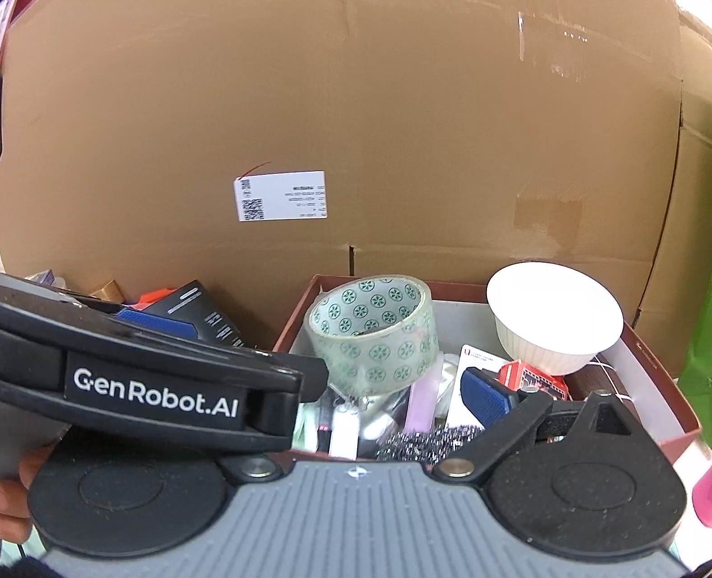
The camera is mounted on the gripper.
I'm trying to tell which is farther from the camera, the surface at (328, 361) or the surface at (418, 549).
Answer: surface at (328, 361)
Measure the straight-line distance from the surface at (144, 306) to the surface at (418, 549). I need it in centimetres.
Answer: 35.1
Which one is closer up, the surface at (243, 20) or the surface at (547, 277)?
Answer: surface at (243, 20)
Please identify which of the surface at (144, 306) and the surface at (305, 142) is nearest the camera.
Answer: surface at (305, 142)
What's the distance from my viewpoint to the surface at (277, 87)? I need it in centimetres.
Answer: 22.8
